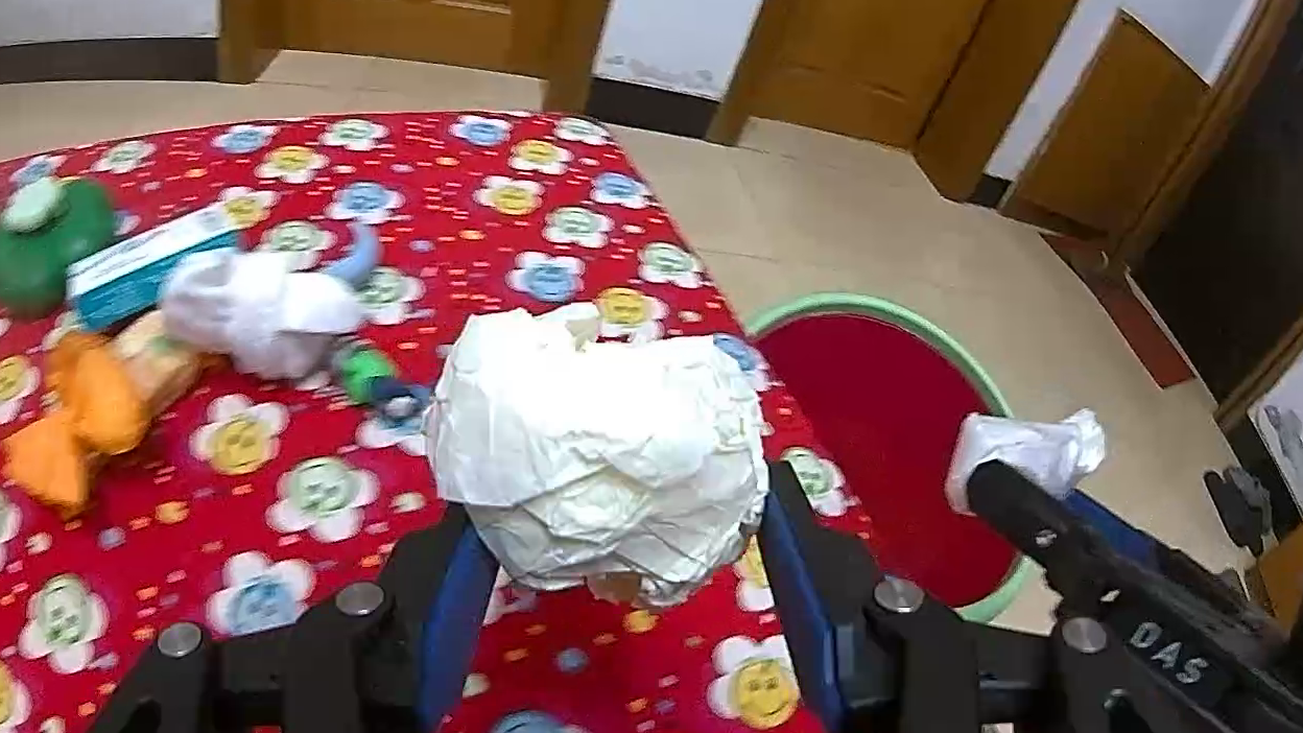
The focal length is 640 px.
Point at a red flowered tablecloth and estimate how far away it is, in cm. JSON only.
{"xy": [157, 540], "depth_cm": 17.5}
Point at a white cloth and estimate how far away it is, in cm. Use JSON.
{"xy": [261, 310], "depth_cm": 21.1}
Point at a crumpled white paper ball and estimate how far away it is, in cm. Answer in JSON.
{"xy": [595, 446], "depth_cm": 8.6}
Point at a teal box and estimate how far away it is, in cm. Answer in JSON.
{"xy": [146, 258], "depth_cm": 22.3}
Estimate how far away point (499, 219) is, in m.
0.356
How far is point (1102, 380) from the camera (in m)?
1.507
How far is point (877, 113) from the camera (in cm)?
200.4
